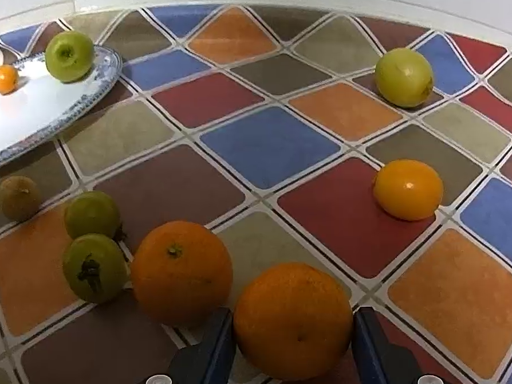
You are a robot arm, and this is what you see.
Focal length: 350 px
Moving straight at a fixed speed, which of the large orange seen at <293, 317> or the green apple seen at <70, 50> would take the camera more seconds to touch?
the green apple
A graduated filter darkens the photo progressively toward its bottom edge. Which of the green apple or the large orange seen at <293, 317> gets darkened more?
the large orange
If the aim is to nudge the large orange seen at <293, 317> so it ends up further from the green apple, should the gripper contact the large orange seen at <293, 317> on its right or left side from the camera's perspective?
left
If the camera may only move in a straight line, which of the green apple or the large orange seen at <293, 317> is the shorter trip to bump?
the large orange
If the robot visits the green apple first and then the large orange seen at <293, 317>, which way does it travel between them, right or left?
right
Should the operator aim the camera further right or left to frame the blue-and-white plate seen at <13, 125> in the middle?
left
